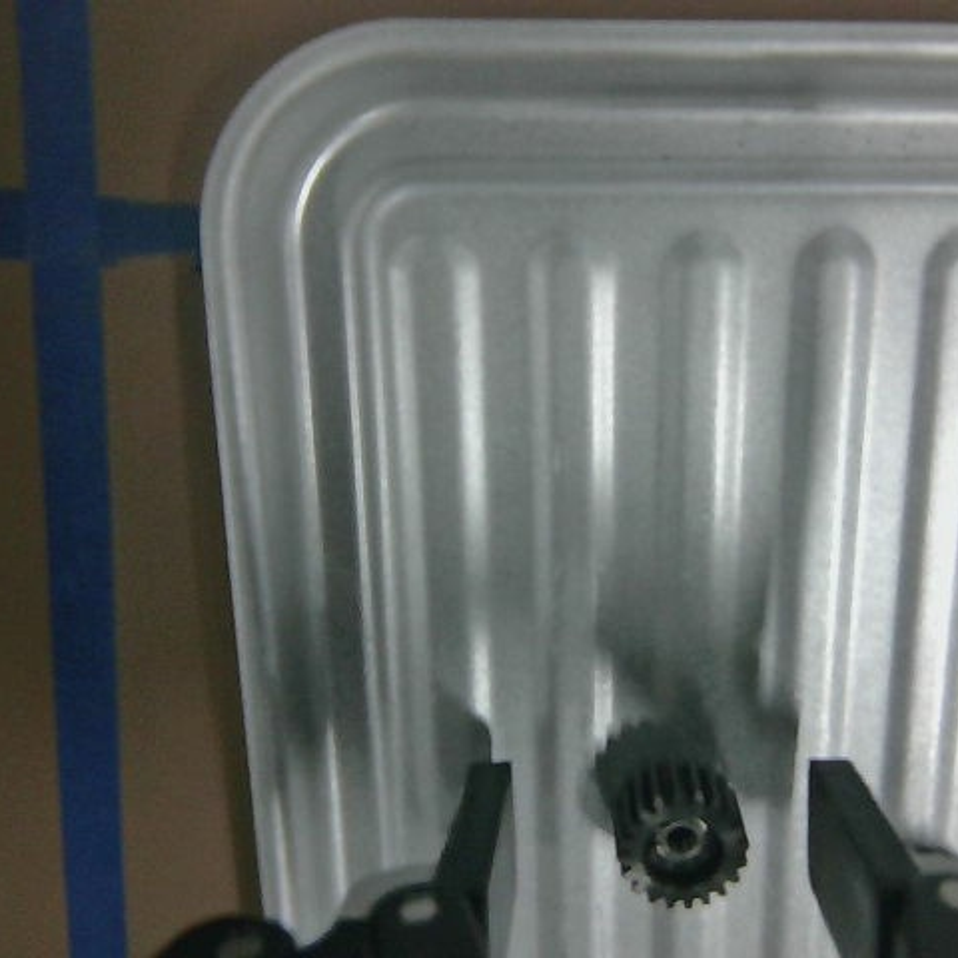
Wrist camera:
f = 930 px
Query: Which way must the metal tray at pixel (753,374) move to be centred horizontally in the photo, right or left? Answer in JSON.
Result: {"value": "left"}
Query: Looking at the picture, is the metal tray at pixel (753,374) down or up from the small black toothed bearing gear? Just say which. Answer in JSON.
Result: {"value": "up"}
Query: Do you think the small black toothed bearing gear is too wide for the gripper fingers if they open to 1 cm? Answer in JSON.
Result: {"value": true}
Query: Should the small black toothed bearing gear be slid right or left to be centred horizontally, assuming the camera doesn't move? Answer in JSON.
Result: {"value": "left"}
